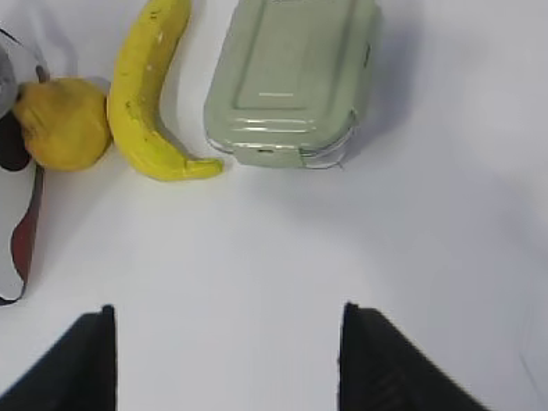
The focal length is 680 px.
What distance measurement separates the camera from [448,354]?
0.396 meters

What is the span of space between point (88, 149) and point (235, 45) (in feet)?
0.455

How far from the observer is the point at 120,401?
1.446ft

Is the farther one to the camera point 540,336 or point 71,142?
point 71,142

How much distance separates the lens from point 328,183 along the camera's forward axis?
0.466 m

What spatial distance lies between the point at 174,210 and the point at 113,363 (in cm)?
38.2

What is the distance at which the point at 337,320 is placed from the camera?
42.3cm

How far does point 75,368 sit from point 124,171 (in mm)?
442

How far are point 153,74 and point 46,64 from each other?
13.7cm

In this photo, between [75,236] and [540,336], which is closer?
[540,336]

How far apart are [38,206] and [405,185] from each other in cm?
28.5

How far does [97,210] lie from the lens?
1.687 ft

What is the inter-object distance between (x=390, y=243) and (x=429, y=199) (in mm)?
38

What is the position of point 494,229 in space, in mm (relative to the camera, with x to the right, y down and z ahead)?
(132, 15, 420)

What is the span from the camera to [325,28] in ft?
1.478

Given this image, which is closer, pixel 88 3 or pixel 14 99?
pixel 14 99

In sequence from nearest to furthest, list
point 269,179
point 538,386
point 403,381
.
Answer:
point 403,381 → point 538,386 → point 269,179

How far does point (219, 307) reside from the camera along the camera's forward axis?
44.9cm

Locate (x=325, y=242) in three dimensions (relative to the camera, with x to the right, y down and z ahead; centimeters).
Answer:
(3.3, 2.4, 44.8)

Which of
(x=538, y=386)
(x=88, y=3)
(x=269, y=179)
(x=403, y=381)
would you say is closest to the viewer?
(x=403, y=381)

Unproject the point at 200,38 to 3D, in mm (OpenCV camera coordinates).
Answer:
(-61, -139, 563)

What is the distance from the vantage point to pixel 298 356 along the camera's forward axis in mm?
420

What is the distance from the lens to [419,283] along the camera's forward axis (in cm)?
41.8
